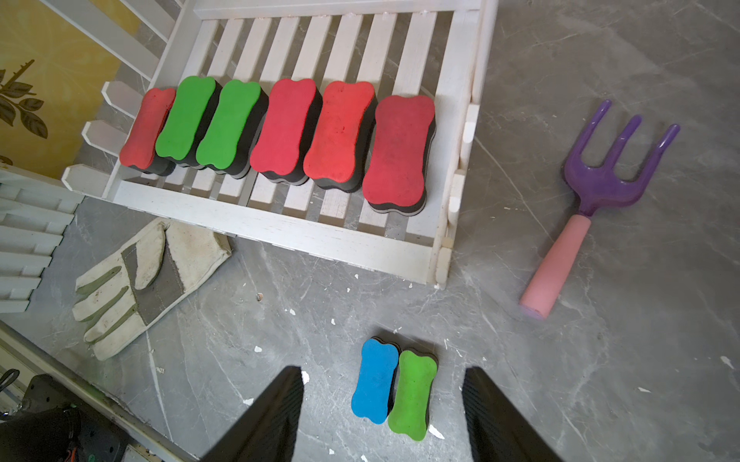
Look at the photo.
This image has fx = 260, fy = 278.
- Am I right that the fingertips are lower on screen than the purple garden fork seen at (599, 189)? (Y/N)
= Y
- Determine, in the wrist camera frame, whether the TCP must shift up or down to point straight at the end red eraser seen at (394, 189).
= up
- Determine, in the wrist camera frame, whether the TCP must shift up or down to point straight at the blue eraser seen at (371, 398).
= down
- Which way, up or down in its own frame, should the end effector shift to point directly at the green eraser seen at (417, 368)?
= down
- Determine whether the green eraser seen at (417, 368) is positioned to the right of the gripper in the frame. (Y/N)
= Y
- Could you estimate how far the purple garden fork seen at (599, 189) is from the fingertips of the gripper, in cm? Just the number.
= 29.2
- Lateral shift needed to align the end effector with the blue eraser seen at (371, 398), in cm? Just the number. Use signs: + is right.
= -0.8
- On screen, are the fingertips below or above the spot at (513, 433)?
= above
